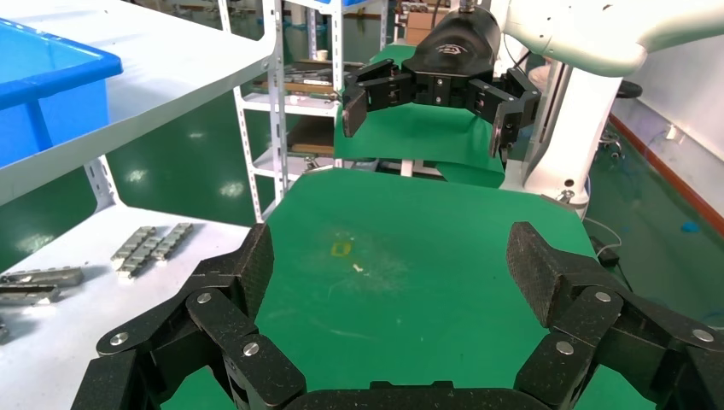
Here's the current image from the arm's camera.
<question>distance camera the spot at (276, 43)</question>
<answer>approximately 61 cm</answer>
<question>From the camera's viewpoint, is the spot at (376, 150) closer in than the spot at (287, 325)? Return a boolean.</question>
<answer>false</answer>
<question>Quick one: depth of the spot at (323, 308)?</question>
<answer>approximately 53 cm</answer>
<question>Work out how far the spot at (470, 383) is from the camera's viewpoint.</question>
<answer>approximately 44 cm</answer>
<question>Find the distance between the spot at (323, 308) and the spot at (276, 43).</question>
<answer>approximately 43 cm</answer>
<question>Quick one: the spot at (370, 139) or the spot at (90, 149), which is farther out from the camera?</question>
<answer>the spot at (370, 139)</answer>
